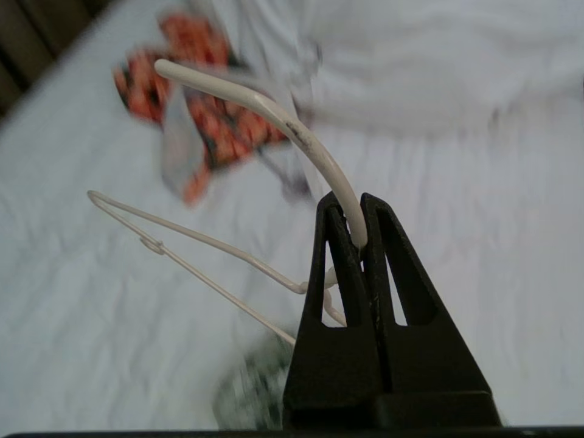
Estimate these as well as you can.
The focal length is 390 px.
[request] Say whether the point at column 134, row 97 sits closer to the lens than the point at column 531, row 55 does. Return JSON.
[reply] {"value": false}
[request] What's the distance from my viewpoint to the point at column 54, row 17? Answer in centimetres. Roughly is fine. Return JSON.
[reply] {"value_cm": 147}
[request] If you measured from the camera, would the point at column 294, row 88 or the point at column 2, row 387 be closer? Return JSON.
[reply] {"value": "point at column 2, row 387"}
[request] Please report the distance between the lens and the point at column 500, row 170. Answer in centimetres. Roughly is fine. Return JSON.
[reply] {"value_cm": 75}
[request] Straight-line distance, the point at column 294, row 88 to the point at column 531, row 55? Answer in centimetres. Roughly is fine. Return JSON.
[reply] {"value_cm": 45}
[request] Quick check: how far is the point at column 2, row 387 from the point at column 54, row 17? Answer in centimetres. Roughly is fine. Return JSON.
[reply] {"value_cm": 137}
